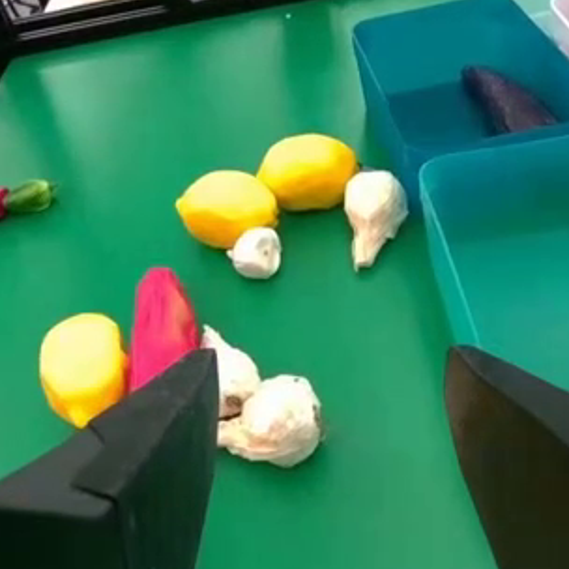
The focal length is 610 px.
* **width across the lemon at <225, 206> (centimeters):** 6.1
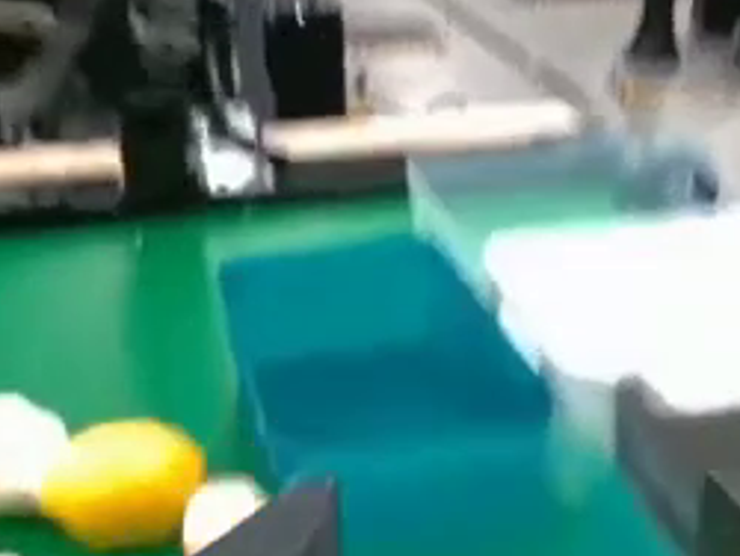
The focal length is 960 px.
* **width across the smooth yellow toy lemon at <119, 483> (centimeters):** 5.6
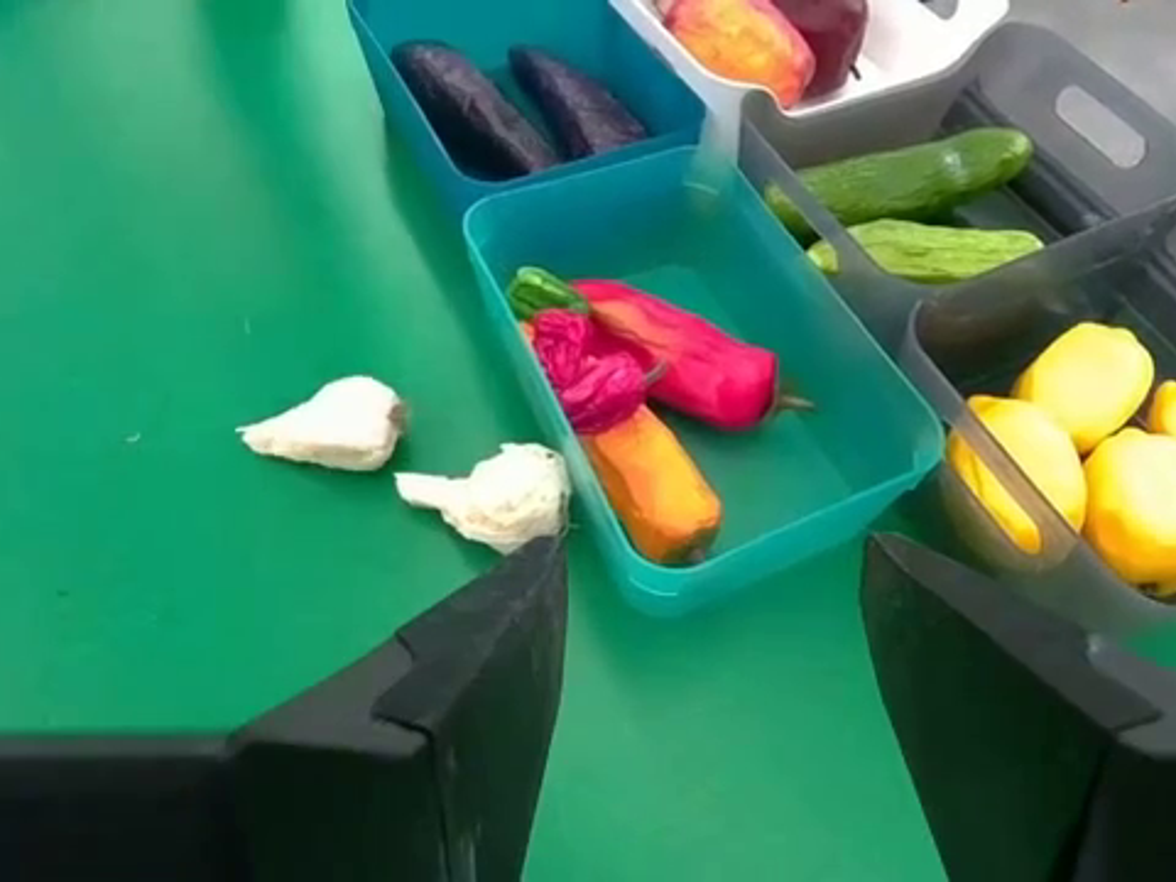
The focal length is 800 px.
* **width across the garlic at <339, 432> (centimeters):** 3.1
